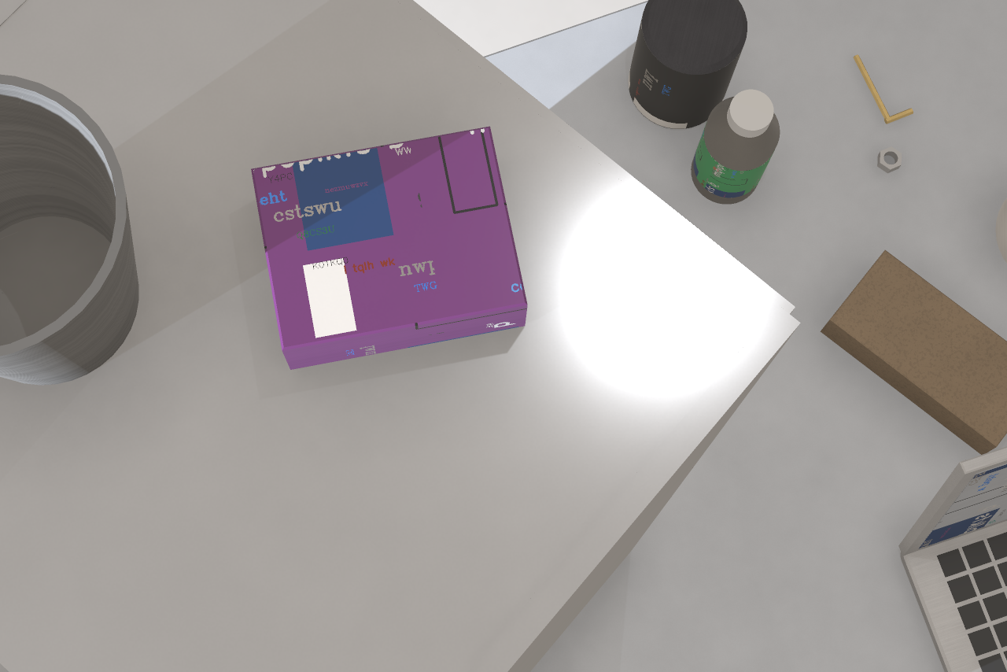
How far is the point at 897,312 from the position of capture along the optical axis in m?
1.19

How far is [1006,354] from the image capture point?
1.18m

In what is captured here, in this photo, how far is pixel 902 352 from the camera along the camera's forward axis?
3.863 ft

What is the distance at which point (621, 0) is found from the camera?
218.2cm

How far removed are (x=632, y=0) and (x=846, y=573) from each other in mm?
1181

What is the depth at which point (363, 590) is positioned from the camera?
0.55 meters

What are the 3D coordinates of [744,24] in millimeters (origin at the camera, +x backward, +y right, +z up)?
(-1159, 168, 217)

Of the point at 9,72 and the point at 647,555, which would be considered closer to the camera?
the point at 9,72

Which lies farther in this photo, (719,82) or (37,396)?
(719,82)

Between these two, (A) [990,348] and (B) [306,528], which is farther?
(A) [990,348]

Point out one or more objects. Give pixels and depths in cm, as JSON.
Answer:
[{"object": "hex key", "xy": [877, 97], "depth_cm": 126.0}, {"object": "bottle", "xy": [735, 147], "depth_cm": 114.9}]

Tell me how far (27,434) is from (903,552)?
2.481ft

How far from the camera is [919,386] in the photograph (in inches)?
46.14

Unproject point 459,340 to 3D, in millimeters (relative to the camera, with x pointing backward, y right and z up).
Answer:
(-569, -15, -1)

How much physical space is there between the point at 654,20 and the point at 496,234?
2.111ft

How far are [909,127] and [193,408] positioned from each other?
82.9 cm

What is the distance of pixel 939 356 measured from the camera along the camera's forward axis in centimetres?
117.7

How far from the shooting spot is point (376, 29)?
0.60 m
